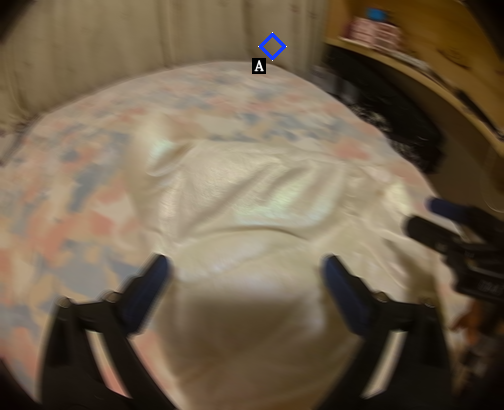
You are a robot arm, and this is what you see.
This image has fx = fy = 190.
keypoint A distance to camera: 0.978m
